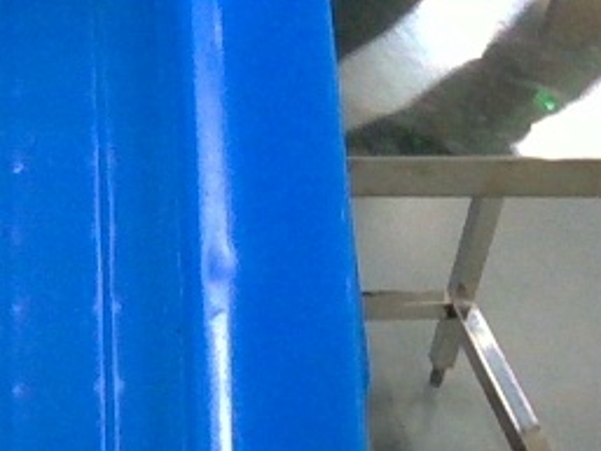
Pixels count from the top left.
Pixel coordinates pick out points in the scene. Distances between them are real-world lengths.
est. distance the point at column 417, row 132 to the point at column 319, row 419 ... 80 cm
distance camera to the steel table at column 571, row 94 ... 97 cm
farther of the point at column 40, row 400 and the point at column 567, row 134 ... The point at column 567, row 134
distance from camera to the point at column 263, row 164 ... 9 cm
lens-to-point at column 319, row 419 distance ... 8 cm
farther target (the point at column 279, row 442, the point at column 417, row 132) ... The point at column 417, row 132
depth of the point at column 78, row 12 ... 26 cm
